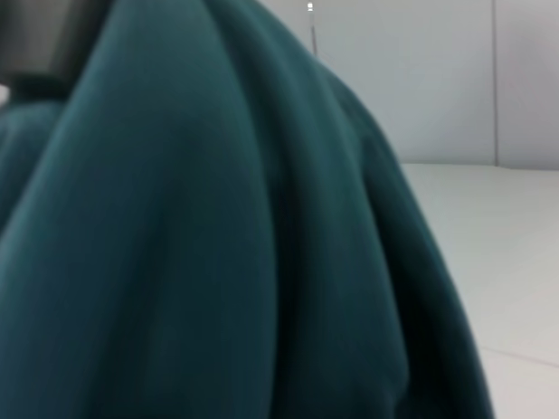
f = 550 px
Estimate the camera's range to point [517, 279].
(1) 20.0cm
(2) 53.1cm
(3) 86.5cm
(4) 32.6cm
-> (2) 53.1cm
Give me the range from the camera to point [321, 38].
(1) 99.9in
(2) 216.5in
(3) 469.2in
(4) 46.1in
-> (4) 46.1in
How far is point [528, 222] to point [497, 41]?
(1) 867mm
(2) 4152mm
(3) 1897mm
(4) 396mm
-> (4) 396mm
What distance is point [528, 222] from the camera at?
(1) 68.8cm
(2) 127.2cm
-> (1) 68.8cm
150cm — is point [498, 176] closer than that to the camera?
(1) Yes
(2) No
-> (1) Yes
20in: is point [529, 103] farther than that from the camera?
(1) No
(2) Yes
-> (2) Yes
